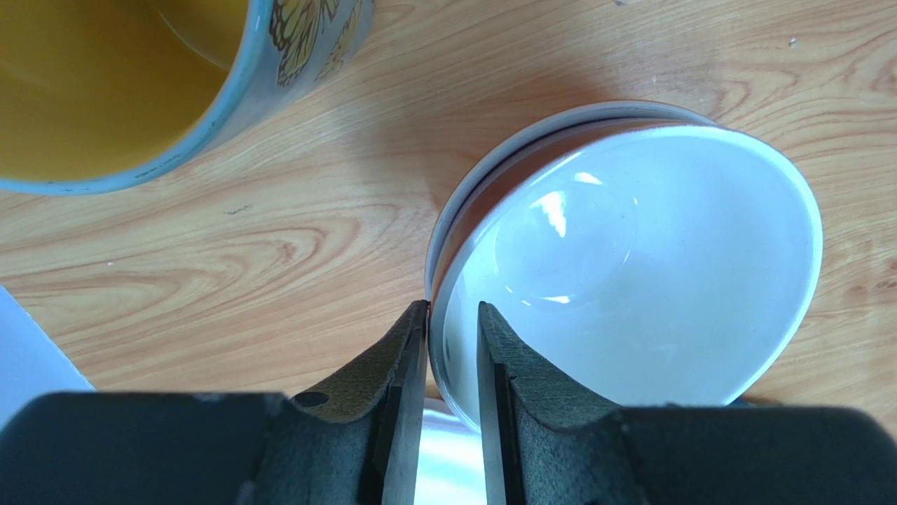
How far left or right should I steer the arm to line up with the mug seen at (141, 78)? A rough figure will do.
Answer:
left 9 centimetres
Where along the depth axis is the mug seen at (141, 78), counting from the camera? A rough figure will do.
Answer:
12 centimetres
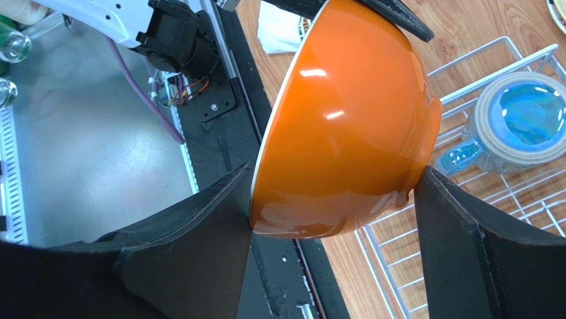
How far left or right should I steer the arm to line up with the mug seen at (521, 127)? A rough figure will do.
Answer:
right 16 centimetres
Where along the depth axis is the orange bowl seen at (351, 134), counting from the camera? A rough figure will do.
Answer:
11 centimetres
